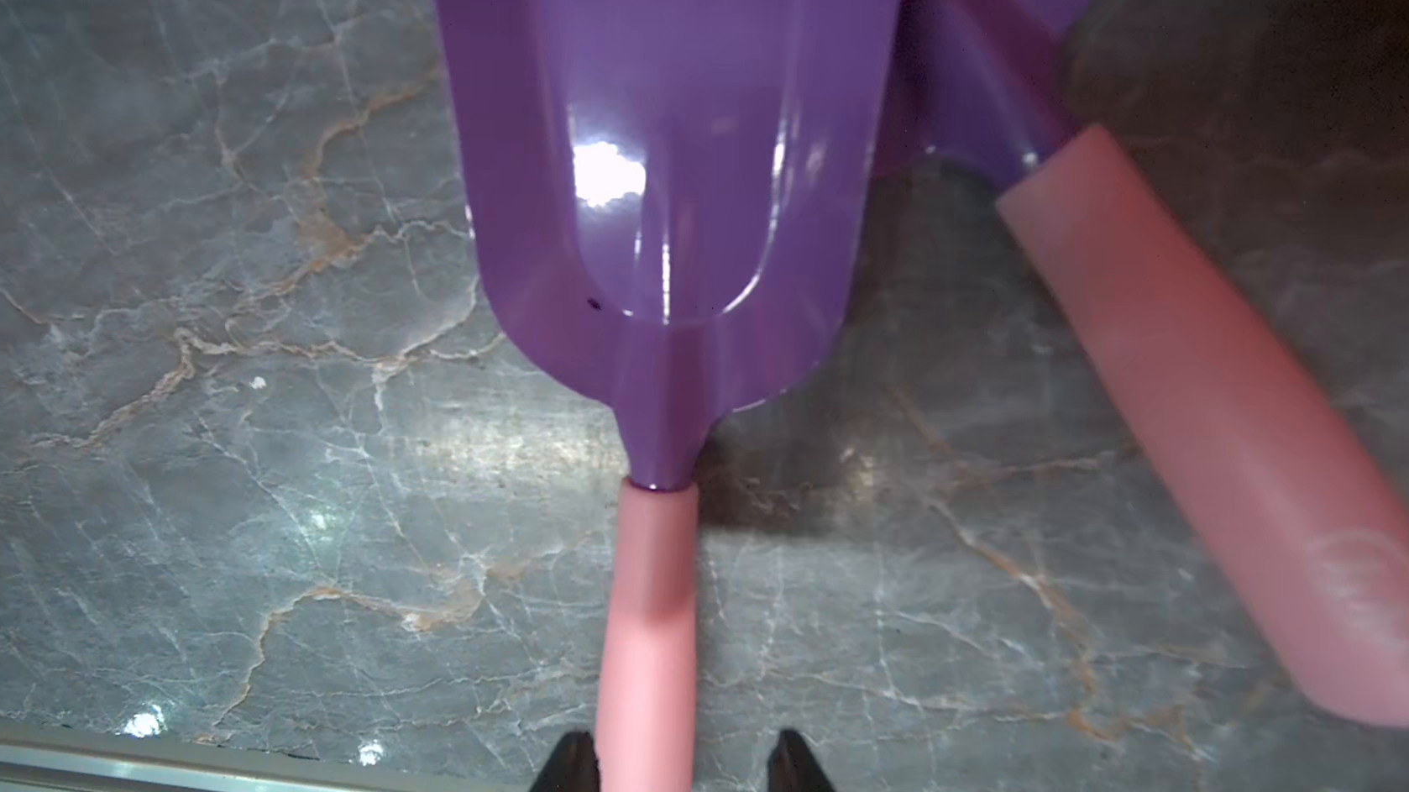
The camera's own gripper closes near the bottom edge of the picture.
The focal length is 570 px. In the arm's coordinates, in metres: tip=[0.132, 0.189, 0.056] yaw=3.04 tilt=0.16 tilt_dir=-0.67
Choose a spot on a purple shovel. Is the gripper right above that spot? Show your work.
Purple shovel: pixel (665, 90)
Where the gripper would land: (698, 633)
Gap right in the picture ≈ -0.008 m
Gap up in the picture ≈ 0.099 m
Picture right, in the arm's axes = (cos(yaw), sin(yaw)) = (cos(3.04), sin(3.04)) = (-0.995, 0.101)
Picture up, in the arm's axes = (-sin(yaw), cos(yaw)) = (-0.101, -0.995)
Move = gap right × picture right + gap up × picture up = -0.008 × (-0.995, 0.101) + 0.099 × (-0.101, -0.995) = (-0.002, -0.099) m
Target = tip + move = (0.132, 0.189) + (-0.002, -0.099) = (0.130, 0.090) m
Length of the move = √((-0.002)² + (-0.099)²) = 0.099 m
Lined up (within 0.02 m)? 0.099 ≥ 0.02, so no
